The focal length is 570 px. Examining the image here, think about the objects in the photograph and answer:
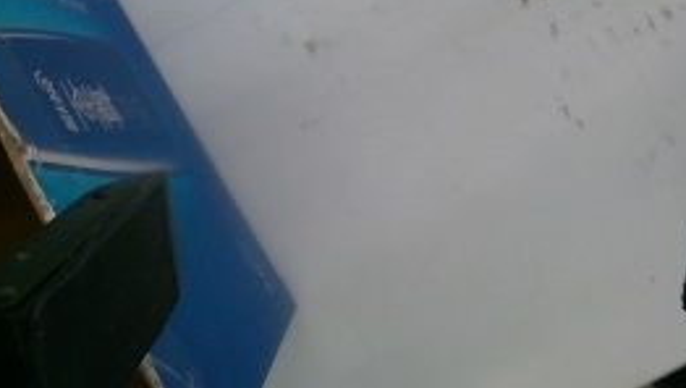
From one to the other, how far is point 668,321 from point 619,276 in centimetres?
4.0

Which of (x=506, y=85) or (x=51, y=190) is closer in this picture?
(x=51, y=190)

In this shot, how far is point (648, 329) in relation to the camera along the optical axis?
322 mm

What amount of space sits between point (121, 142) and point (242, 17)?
0.12 metres

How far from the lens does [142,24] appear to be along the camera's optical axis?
0.31 m

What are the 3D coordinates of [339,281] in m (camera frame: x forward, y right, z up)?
(0.324, -0.002, -0.049)

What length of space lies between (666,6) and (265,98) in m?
0.23

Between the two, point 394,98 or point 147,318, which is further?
point 394,98

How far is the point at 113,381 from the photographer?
0.265ft

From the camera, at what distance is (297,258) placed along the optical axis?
1.061ft

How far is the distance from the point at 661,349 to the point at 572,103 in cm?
15.2

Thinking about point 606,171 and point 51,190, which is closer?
point 51,190

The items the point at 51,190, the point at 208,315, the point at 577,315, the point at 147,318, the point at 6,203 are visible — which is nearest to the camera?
the point at 147,318

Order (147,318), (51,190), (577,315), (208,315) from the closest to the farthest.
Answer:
1. (147,318)
2. (51,190)
3. (208,315)
4. (577,315)

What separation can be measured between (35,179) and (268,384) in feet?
0.71

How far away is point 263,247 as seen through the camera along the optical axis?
0.32m

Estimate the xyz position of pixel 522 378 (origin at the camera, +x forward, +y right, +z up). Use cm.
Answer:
(32.9, 10.4, -10.6)

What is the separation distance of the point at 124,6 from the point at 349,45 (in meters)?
0.12

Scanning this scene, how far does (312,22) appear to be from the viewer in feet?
1.00

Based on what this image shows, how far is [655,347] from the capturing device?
0.32 meters

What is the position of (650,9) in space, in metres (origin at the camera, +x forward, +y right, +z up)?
(0.296, 0.169, 0.101)

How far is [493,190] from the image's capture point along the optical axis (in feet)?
1.03

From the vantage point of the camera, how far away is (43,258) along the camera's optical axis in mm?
71
